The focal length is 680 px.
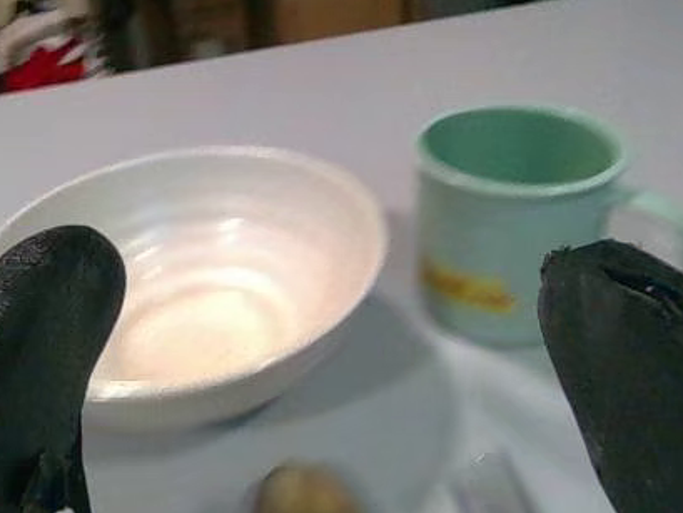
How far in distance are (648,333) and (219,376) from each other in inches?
6.00

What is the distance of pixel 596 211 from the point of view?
270 millimetres

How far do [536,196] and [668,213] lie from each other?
0.051 meters

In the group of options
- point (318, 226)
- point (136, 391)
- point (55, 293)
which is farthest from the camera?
point (318, 226)

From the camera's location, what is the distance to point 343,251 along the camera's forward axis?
0.931ft

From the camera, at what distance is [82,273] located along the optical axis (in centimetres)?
8.3

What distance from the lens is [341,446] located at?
26.3 centimetres

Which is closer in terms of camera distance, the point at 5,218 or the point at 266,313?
the point at 266,313

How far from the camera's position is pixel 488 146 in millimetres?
329

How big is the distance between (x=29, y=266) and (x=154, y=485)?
7.64 inches

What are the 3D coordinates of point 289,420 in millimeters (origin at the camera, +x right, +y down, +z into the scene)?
(-21, 64, 273)

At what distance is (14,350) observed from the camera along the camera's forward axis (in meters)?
0.065

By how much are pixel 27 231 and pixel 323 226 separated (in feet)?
0.427

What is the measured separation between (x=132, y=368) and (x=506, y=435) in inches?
6.01

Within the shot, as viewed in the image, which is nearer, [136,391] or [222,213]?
[136,391]

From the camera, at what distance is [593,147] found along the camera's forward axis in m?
0.297

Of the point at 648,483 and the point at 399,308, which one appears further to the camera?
the point at 399,308

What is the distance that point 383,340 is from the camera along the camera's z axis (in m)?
0.312

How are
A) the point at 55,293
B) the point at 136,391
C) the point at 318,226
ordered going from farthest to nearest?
the point at 318,226 → the point at 136,391 → the point at 55,293

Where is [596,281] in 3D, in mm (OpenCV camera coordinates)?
(31, 3, 86)

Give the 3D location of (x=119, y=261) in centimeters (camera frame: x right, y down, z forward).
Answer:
(-3.3, 0.1, 9.7)

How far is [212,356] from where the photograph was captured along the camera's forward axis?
0.958 feet

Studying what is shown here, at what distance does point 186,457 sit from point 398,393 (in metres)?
0.088
